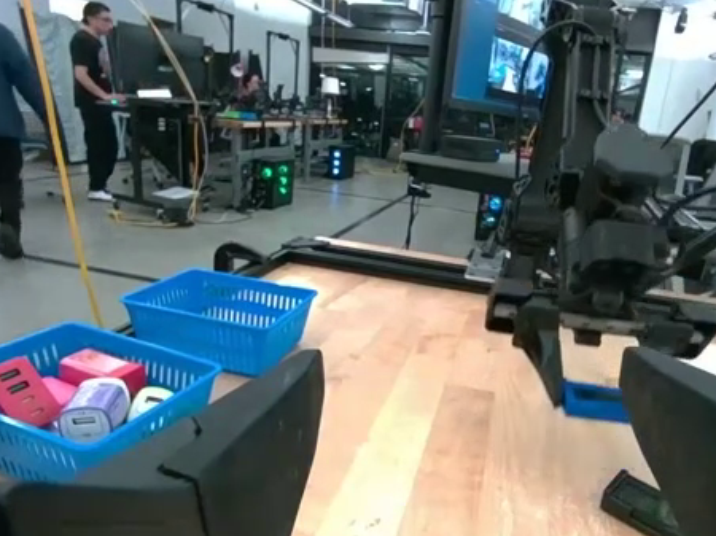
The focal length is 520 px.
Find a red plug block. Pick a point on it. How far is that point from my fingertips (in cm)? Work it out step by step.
Where the fingertips would meet: at (470, 366), depth ≈ 11.0 cm
Red plug block: at (88, 365), depth ≈ 36.7 cm
Forward = object depth − fingertip depth = 36.7 − 11.0 = 25.7 cm
Right of the fingertips ≈ -25.0 cm
Down from the fingertips ≈ 4.5 cm
Straight-line distance = √(forward² + right² + down²) = √(25.7² + (-25.0)² + 4.5²) = 36.1 cm
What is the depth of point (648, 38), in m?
3.846
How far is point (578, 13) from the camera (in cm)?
53.8
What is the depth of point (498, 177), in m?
1.213
